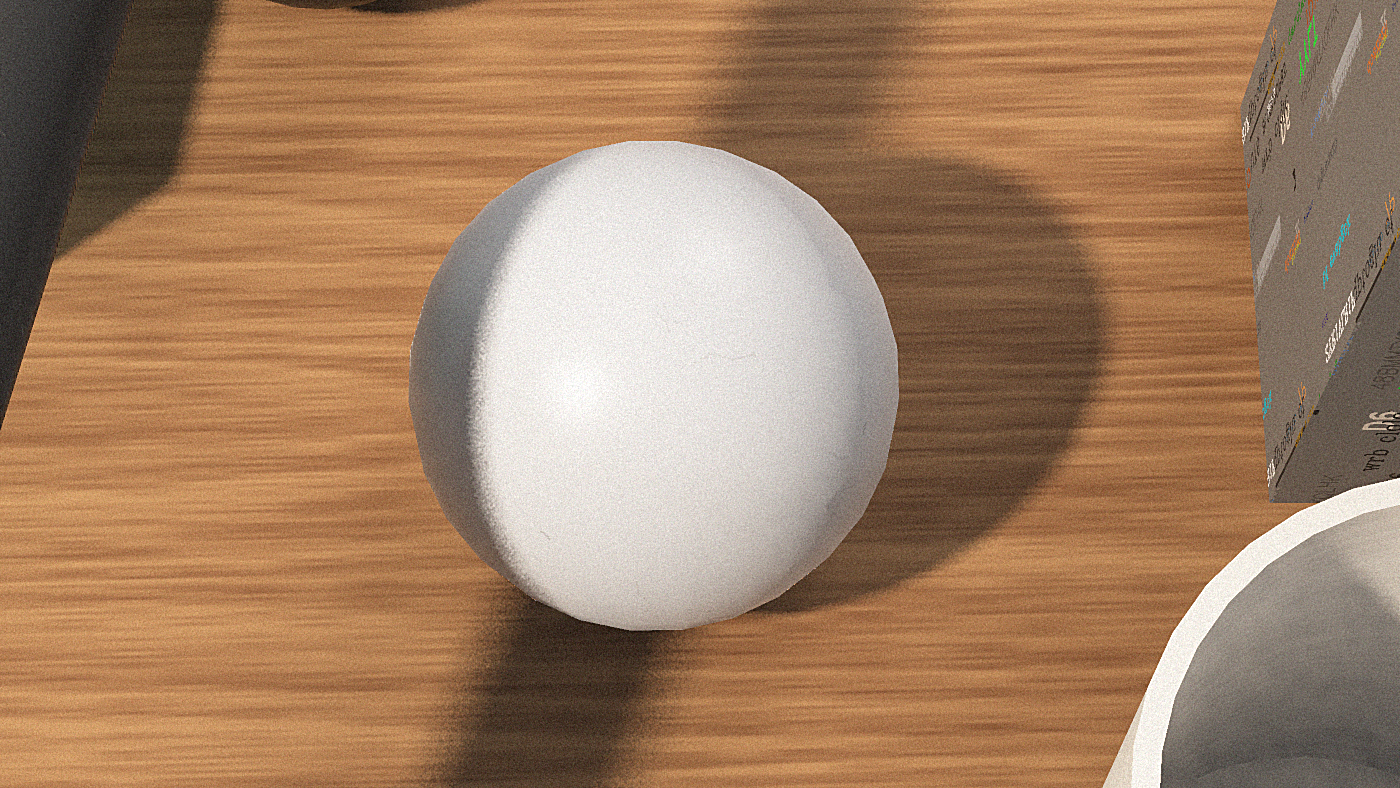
> how about the ball at pixel column 653, row 385, is it farther than 30 inches from the camera
(A) Yes
(B) No
B
> distance from point column 57, row 50 to the ball at pixel column 653, row 385?
(A) 4 inches
(B) 2 inches
(C) 7 inches
A
> Less than 30 inches from the camera: is that where point column 1330, row 343 is?
(A) Yes
(B) No
A
> Give the 3D distance separating point column 493, row 469 and point column 1395, row 702.
(A) 8 inches
(B) 5 inches
B
